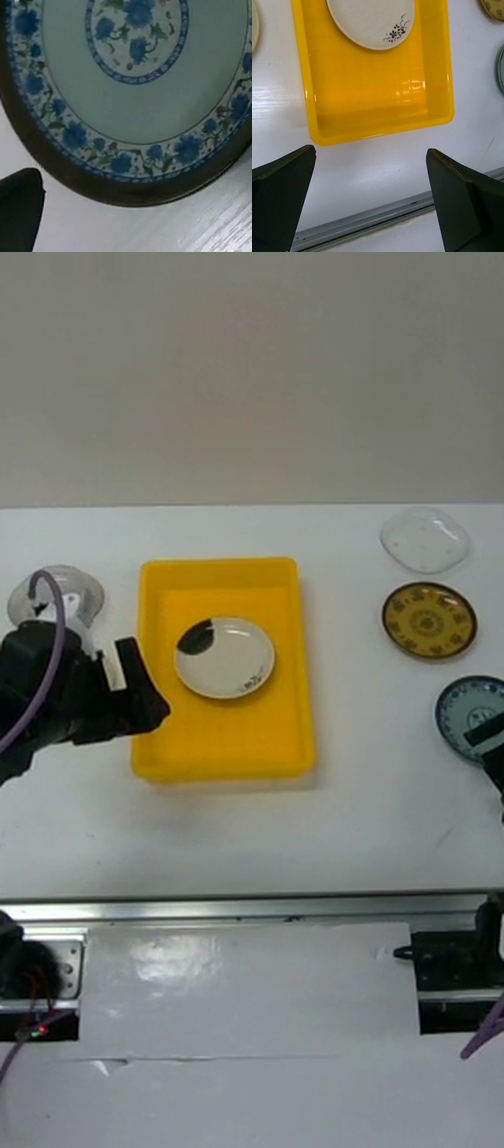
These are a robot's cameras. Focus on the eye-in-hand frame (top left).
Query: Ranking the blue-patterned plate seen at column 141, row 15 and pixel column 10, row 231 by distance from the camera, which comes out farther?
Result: blue-patterned plate seen at column 141, row 15
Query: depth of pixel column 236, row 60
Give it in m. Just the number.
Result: 0.180
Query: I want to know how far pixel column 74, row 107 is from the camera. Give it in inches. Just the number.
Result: 9.1
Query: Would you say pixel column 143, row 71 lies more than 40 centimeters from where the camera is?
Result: no
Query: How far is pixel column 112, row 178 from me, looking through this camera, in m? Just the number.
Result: 0.212
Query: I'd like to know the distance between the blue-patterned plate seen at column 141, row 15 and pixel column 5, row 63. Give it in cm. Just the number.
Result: 7.5
